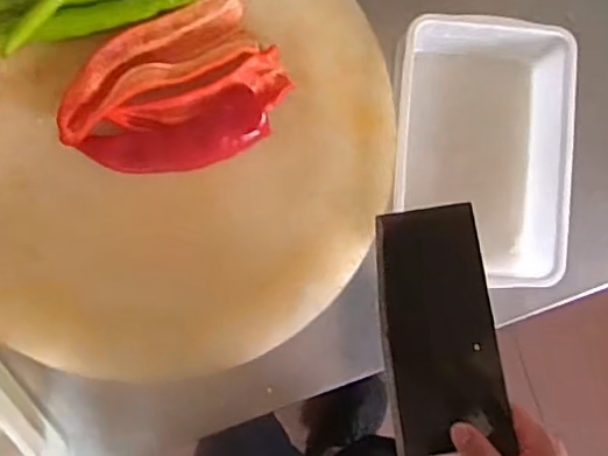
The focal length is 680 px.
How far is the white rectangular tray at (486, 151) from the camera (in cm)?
70.9
